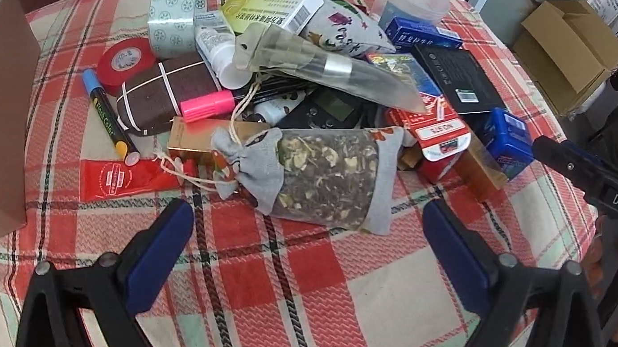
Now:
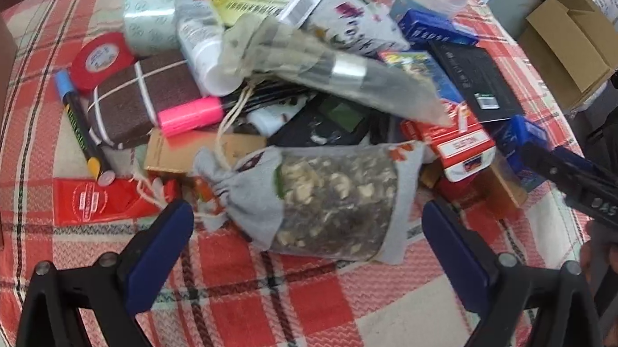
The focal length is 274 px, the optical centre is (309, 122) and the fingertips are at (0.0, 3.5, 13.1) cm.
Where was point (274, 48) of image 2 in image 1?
[277, 50]
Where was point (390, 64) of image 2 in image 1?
[376, 64]
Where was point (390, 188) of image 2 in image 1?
[373, 162]
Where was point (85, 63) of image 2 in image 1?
[111, 63]
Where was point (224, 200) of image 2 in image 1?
[236, 168]
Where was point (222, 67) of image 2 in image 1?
[234, 66]
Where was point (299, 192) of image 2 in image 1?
[296, 160]
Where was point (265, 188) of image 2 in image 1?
[268, 156]
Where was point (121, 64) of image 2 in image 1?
[144, 65]
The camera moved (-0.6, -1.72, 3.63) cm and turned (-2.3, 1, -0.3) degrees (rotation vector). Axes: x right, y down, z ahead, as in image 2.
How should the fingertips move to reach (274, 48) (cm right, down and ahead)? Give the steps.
Same point in image 1: (277, 50)
Lens distortion: too large to triangulate
Estimated depth ~ 15.3 cm
Right of the camera ~ -2.0 cm
Down from the camera ~ -4.3 cm
Offset = (right, down, depth) - fingertips = (-2.0, -4.3, 15.3) - (0.0, 3.5, 13.1) = (-2.0, -7.8, 2.2) cm
Between the fingers? no
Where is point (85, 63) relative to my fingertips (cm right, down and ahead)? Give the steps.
Same point in image 1: (111, 63)
Lens distortion: too large to triangulate
Estimated depth ~ 18.3 cm
Right of the camera ~ -20.4 cm
Down from the camera ~ -5.4 cm
Offset = (right, down, depth) - fingertips = (-20.4, -5.4, 18.3) - (0.0, 3.5, 13.1) = (-20.4, -8.9, 5.2) cm
Between the fingers? no
